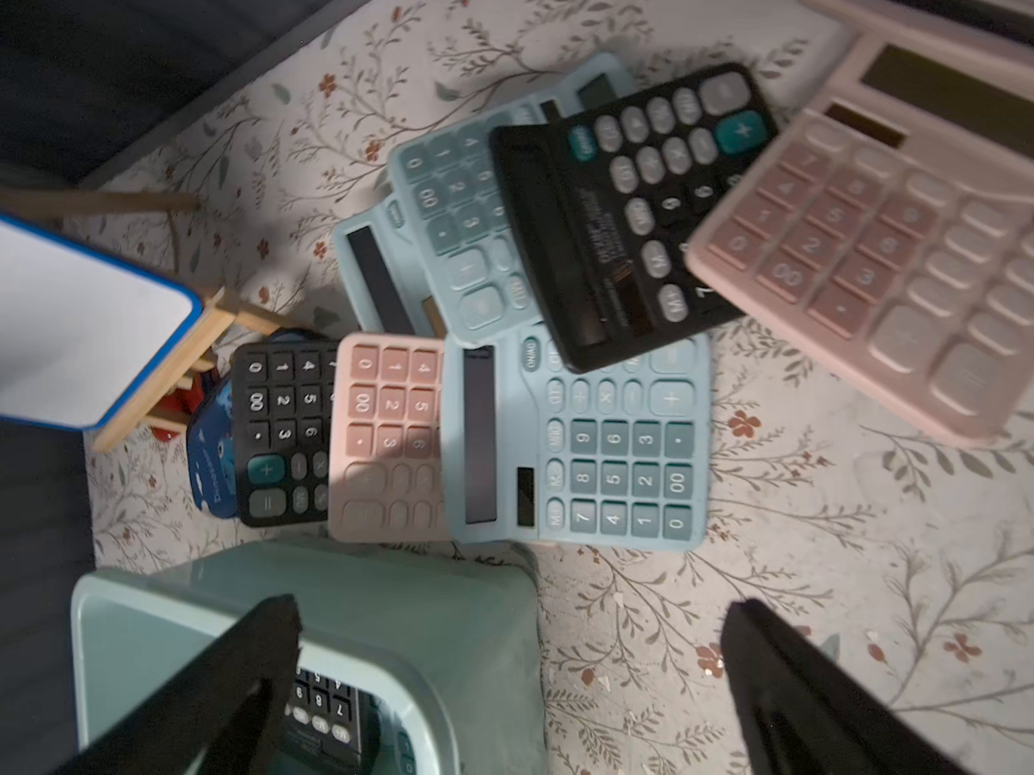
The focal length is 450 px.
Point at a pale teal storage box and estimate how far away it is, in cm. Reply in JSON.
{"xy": [421, 628], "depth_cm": 21.4}
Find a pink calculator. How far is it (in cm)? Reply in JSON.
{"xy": [385, 444], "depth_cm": 26.8}
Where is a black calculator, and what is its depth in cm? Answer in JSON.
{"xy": [613, 178], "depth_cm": 22.6}
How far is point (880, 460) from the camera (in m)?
0.225
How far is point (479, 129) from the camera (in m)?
0.261
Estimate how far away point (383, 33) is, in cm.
34.9
